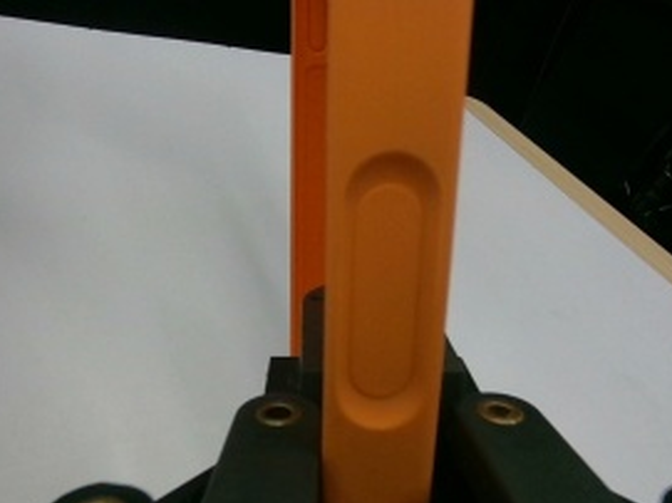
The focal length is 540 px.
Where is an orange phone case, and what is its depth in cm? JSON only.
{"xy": [397, 80], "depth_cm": 5.2}
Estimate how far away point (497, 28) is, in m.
1.40
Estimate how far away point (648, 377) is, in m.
0.32
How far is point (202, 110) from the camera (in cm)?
41.1
